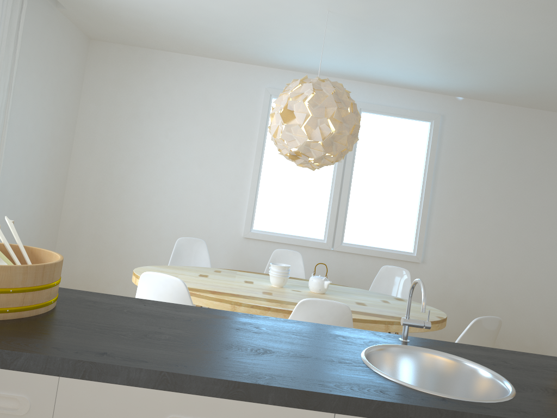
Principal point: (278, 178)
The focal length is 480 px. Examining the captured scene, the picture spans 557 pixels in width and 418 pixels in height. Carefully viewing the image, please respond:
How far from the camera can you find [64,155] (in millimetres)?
4814

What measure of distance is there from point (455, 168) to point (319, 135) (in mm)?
2630

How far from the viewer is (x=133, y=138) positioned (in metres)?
5.01

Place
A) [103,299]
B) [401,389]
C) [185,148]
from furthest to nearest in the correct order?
[185,148] > [103,299] > [401,389]

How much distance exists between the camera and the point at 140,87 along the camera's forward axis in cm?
503

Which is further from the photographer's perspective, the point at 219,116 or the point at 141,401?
the point at 219,116

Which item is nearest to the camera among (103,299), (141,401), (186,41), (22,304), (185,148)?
(141,401)

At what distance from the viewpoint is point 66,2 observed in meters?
4.02

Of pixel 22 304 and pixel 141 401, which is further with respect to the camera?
pixel 22 304

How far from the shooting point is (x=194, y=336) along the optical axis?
131cm

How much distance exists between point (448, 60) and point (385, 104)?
1.14 metres

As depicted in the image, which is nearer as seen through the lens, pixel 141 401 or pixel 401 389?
pixel 141 401

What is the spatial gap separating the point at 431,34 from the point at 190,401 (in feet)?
10.5

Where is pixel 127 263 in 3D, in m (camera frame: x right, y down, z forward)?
(-1.56, 0.87, 4.97)

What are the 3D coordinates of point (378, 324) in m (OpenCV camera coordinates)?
(0.59, 0.86, 2.85)

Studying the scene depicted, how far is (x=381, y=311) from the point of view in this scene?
3125 millimetres

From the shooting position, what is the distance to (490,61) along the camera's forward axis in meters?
3.92

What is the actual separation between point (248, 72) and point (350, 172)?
150 centimetres

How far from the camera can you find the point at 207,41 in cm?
449

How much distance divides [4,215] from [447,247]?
4198mm

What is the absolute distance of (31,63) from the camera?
12.8ft

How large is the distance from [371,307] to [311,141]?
1.17 m

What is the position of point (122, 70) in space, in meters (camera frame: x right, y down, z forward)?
(-1.63, -1.13, 5.03)
